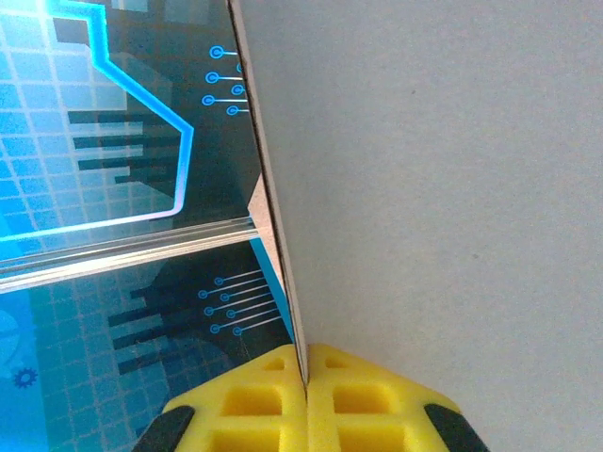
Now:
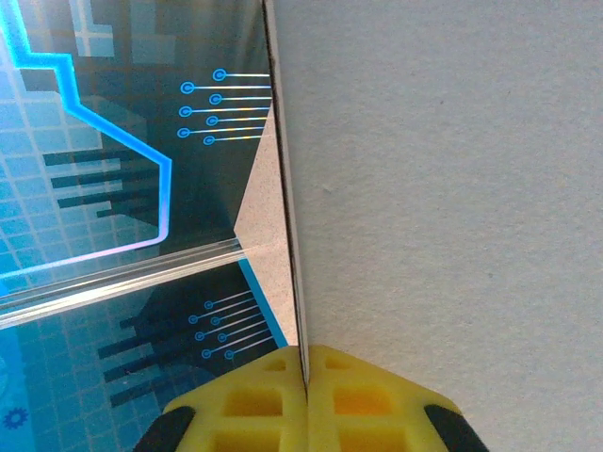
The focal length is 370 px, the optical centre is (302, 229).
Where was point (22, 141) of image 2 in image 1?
[48, 95]
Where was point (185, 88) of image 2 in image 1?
[214, 52]
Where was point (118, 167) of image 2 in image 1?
[140, 131]
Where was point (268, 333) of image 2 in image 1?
[277, 313]
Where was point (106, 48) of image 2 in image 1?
[140, 2]
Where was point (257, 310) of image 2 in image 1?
[267, 289]
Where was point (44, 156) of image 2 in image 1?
[69, 113]
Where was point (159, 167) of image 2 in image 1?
[181, 135]
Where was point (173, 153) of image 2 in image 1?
[196, 121]
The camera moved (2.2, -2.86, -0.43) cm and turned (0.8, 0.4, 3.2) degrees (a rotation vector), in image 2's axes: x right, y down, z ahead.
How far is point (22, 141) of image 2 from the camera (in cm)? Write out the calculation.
In image 1: (48, 95)
Lens distortion: small
Corrected for the turn = (48, 95) rotated by (-0.8, -0.4, -3.2) degrees = (38, 115)
Disparity in y = 115 - 141 = -26 px
Pixels from centre = 115 - 229 = -114 px
Depth = (focal length * move down - pixels from centre * move ahead) / disparity = (370 * (-2.86) - (-114) * (-0.43)) / (-26) = (-1058.2 - 49.02) / (-26) = -1107.22 / (-26) = 42.6 cm
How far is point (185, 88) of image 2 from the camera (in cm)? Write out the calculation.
In image 1: (214, 52)
Lens distortion: small
Corrected for the turn = (214, 52) rotated by (-0.8, -0.4, -3.2) degrees = (202, 63)
Disparity in y = 63 - 88 = -25 px
Pixels from centre = 63 - 229 = -166 px
Depth = (focal length * move down - pixels from centre * move ahead) / disparity = (370 * (-2.86) - (-166) * (-0.43)) / (-25) = (-1058.2 - 71.38) / (-25) = -1129.58 / (-25) = 45.2 cm
